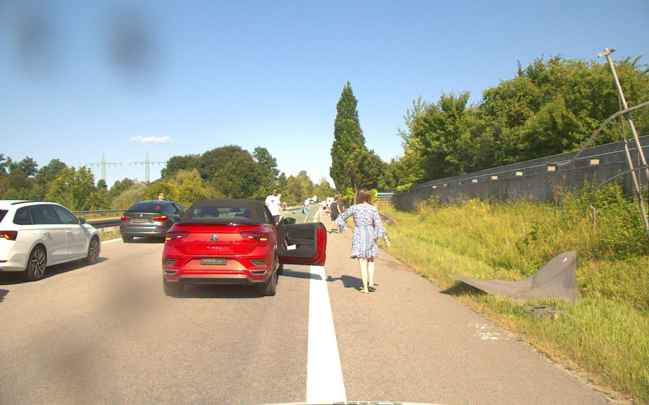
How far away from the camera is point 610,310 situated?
7.64m

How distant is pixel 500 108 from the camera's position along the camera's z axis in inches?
903

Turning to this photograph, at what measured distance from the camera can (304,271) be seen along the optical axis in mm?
11904

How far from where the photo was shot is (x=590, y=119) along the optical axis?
1732 cm

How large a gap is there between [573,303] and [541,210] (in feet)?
28.0

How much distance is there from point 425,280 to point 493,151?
18392 mm

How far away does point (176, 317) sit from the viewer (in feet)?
23.4

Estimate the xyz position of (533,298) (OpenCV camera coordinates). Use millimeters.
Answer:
(3113, 1443, 8326)

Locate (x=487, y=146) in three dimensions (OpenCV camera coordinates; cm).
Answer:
(693, -221, 2392)

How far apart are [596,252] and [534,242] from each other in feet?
8.21

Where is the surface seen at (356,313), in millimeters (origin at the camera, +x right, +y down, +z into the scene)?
(372, 1501, 7522)

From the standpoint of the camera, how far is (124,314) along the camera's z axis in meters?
7.42

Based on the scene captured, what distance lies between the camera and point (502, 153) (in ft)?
78.5

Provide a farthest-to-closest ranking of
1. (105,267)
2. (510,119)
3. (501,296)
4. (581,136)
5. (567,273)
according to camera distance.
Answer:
(510,119)
(581,136)
(105,267)
(567,273)
(501,296)

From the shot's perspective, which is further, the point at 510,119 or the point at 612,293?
the point at 510,119

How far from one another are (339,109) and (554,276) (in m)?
57.7

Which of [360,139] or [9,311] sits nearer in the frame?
[9,311]

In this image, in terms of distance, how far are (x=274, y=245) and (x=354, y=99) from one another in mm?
57960

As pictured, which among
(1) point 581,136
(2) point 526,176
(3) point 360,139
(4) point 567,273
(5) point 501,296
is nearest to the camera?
(5) point 501,296

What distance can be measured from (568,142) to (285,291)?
12.7 m

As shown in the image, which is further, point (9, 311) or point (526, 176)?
point (526, 176)

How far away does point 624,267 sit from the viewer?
9760mm

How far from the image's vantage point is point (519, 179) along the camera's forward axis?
1947 centimetres
